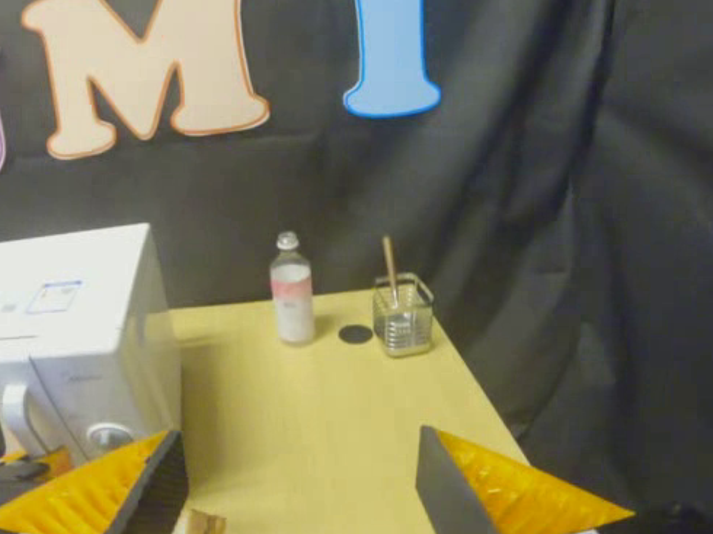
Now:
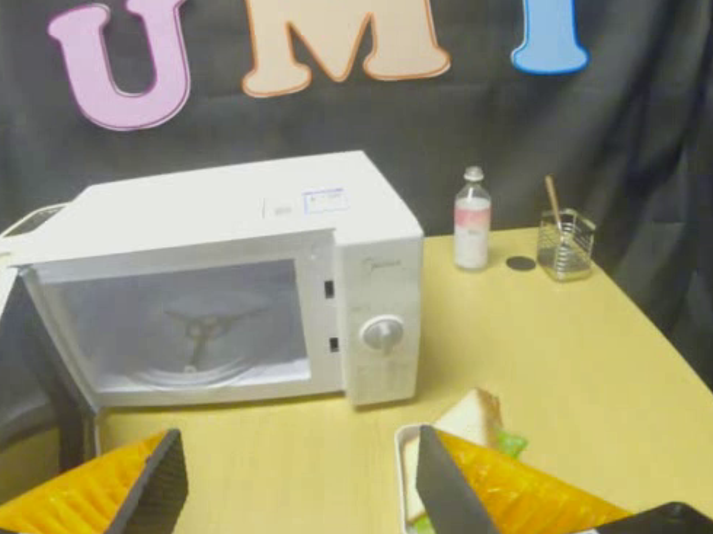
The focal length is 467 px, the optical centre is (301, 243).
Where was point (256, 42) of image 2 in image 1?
[58, 100]
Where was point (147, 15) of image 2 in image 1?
out of view
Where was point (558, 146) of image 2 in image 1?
[405, 197]
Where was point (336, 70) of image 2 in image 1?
[142, 127]
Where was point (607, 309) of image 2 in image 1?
[442, 388]
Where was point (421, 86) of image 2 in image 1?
[238, 139]
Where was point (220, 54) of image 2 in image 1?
[25, 114]
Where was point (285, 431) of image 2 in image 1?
hidden
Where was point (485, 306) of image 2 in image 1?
[294, 389]
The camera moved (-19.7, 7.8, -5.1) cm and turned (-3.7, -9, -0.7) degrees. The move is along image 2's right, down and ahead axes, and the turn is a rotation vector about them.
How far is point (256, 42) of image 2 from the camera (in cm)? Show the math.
Same point in image 1: (58, 100)
Lens distortion: too large to triangulate
Depth ≈ 71.8 cm
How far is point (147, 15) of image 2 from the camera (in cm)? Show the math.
Same point in image 1: out of view, so can't triangulate
Depth ≈ 69.7 cm
